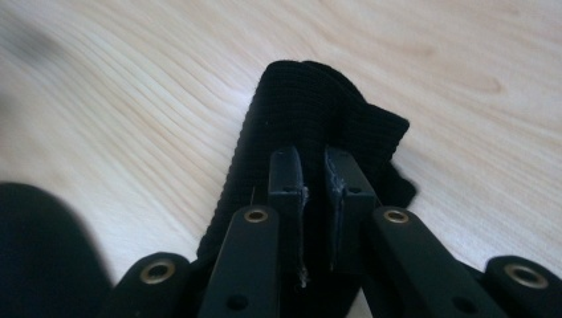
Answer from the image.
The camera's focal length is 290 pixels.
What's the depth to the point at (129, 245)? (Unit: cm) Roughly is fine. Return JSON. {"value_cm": 14}
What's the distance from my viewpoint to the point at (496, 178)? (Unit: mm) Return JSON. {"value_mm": 139}
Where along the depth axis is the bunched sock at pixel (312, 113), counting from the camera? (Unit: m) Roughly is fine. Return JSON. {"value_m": 0.10}
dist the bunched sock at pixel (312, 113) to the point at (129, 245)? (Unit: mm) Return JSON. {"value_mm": 107}
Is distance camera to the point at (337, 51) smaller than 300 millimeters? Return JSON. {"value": true}
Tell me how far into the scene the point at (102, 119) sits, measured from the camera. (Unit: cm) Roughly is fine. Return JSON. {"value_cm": 17}
